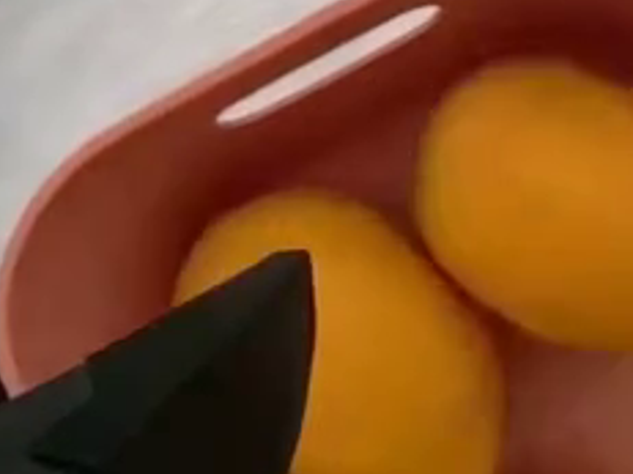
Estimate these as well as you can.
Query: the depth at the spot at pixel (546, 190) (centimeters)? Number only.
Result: 16.5
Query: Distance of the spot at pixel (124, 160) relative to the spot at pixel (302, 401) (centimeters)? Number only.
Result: 7.8
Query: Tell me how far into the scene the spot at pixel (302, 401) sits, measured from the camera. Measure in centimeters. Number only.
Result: 10.5
